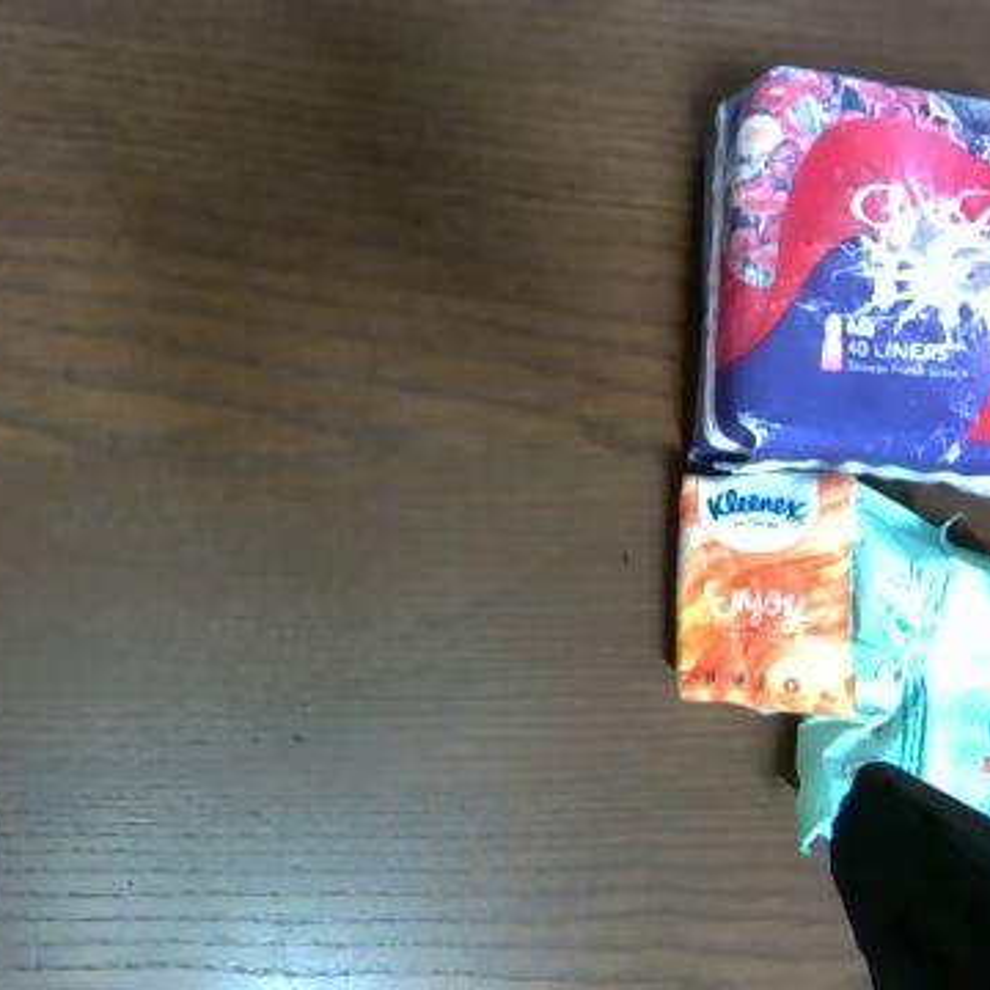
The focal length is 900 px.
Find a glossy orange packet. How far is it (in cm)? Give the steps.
Location: (768, 523)
Edge pixels: (763, 711), (771, 474)
Size in pixels = sqrt((771 - 763)^2 + (711 - 474)^2) = 237 px
True size: about 7.4 cm
Distance = focal length * true size / size in pixels = 900 * 7.4 / 237 = 28.1 cm
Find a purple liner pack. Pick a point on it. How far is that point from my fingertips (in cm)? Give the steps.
Where the fingertips would meet: at (397, 813), depth: about 9.5 cm
Purple liner pack: at (908, 303), depth: about 26.4 cm
Ahead = object depth - fingertip depth = 26.4 - 9.5 = 16.9 cm
Right of the fingertips: about 15.0 cm
Down from the fingertips: about -9.1 cm
Distance = sqrt(ahead^2 + right^2 + down^2) = sqrt(16.9^2 + 15.0^2 + (-9.1)^2) = 24.4 cm
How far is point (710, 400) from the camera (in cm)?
27.9
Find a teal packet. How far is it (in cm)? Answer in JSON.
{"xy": [944, 600], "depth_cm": 28.5}
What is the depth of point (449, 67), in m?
0.31
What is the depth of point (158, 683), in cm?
28.0
